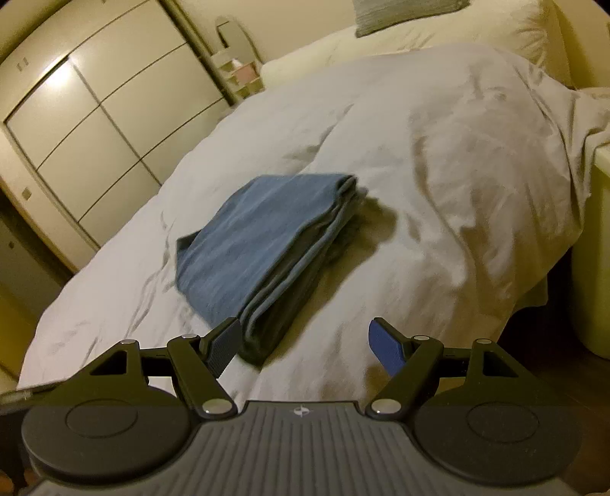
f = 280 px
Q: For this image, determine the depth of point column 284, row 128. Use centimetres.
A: 66.0cm
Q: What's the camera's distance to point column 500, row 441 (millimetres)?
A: 40mm
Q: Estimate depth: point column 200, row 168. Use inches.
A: 29.2in
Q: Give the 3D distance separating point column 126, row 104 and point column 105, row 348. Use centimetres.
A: 211.6cm
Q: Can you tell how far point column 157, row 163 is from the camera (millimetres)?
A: 2041mm
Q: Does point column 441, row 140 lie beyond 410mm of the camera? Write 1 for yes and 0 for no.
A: 0
